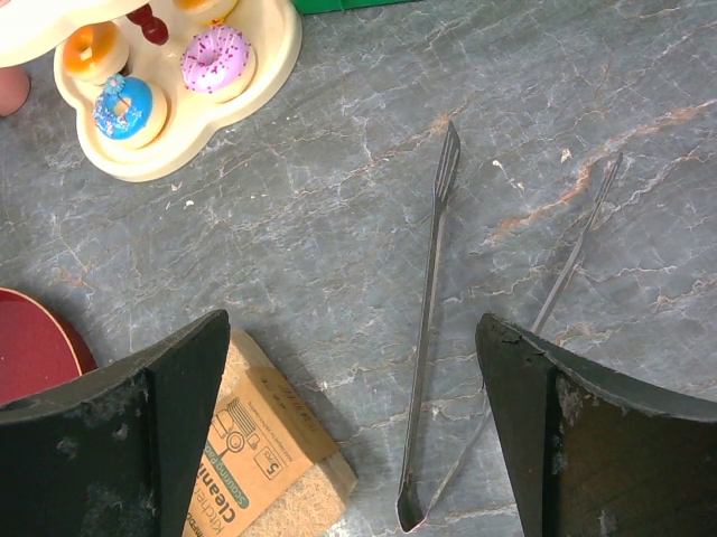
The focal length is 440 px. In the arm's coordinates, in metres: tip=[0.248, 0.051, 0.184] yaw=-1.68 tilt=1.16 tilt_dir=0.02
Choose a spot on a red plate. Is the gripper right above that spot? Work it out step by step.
Red plate: pixel (43, 352)
Spot straight below the gripper: (422, 354)
Error right in the picture ≈ -0.350 m
Error up in the picture ≈ 0.010 m
Picture right, in the arm's axes = (cos(yaw), sin(yaw)) = (cos(-1.68), sin(-1.68)) = (-0.109, -0.994)
Picture up, in the arm's axes = (-sin(yaw), cos(yaw)) = (0.994, -0.109)
Move = error right × picture right + error up × picture up = -0.350 × (-0.109, -0.994) + 0.010 × (0.994, -0.109) = (0.048, 0.347) m
New position = tip + move = (0.248, 0.051) + (0.048, 0.347) = (0.296, 0.398) m
Length of the move = √(0.048² + 0.347²) = 0.350 m
Lined up (within 0.02 m)? 0.350 ≥ 0.02, so no
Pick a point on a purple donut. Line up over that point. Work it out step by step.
Purple donut: pixel (215, 58)
Spot straight below the gripper: (422, 354)
Error right in the picture ≈ -0.164 m
Error up in the picture ≈ 0.260 m
Picture right, in the arm's axes = (cos(yaw), sin(yaw)) = (cos(-1.68), sin(-1.68)) = (-0.109, -0.994)
Picture up, in the arm's axes = (-sin(yaw), cos(yaw)) = (0.994, -0.109)
Move = error right × picture right + error up × picture up = -0.164 × (-0.109, -0.994) + 0.260 × (0.994, -0.109) = (0.276, 0.135) m
New position = tip + move = (0.248, 0.051) + (0.276, 0.135) = (0.524, 0.186) m
Length of the move = √(0.276² + 0.135²) = 0.307 m
Lined up before the move (within 0.02 m)? 0.307 ≥ 0.02, so no
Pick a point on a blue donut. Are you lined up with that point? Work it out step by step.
Blue donut: pixel (130, 94)
Spot straight below the gripper: (422, 354)
Error right in the picture ≈ -0.251 m
Error up in the picture ≈ 0.239 m
Picture right, in the arm's axes = (cos(yaw), sin(yaw)) = (cos(-1.68), sin(-1.68)) = (-0.109, -0.994)
Picture up, in the arm's axes = (-sin(yaw), cos(yaw)) = (0.994, -0.109)
Move = error right × picture right + error up × picture up = -0.251 × (-0.109, -0.994) + 0.239 × (0.994, -0.109) = (0.265, 0.223) m
New position = tip + move = (0.248, 0.051) + (0.265, 0.223) = (0.513, 0.274) m
Length of the move = √(0.265² + 0.223²) = 0.346 m
Lined up (within 0.02 m)? 0.346 ≥ 0.02, so no
